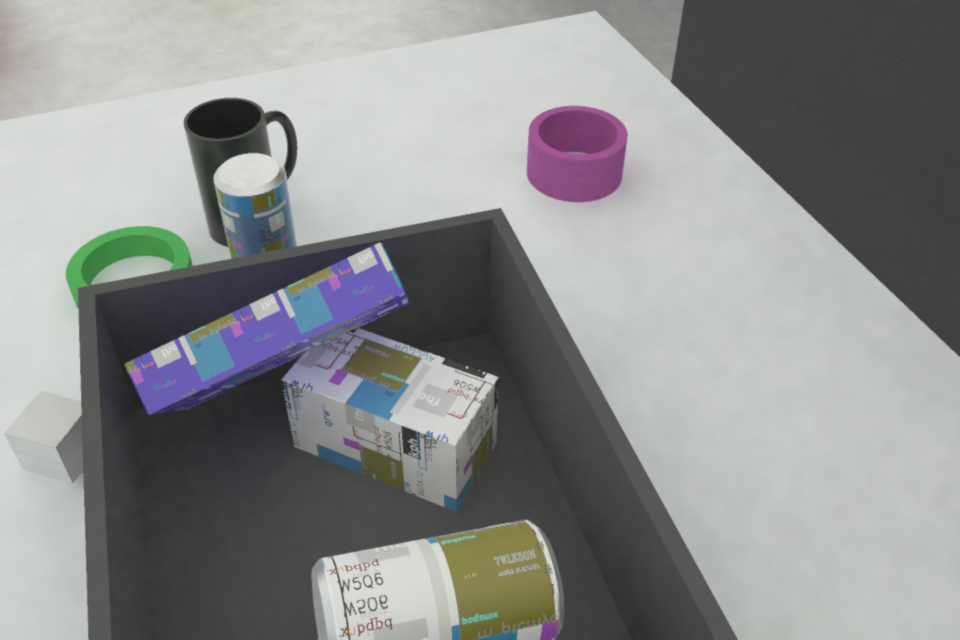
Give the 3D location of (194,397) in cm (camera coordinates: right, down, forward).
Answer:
(-18.2, 5.0, 61.7)

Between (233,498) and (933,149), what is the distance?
28.30 inches

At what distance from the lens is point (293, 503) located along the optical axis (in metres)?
0.67

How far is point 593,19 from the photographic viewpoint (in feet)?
3.90

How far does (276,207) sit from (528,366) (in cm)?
22.4

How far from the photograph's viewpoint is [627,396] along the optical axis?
74.2 centimetres

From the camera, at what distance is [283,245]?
751mm

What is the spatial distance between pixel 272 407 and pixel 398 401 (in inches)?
5.44

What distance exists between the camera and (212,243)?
0.87 m

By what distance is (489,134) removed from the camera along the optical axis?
1002 millimetres

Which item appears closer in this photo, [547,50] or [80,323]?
[80,323]

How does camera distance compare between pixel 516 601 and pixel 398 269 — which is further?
pixel 398 269

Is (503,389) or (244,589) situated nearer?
(244,589)

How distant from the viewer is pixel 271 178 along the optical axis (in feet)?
2.35

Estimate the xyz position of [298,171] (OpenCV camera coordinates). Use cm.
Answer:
(-17.9, -14.6, 95.2)

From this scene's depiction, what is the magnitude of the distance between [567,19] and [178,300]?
0.70 metres

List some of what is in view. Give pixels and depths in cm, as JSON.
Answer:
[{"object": "box", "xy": [268, 332], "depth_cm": 59.3}]

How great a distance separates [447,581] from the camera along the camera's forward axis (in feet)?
1.59
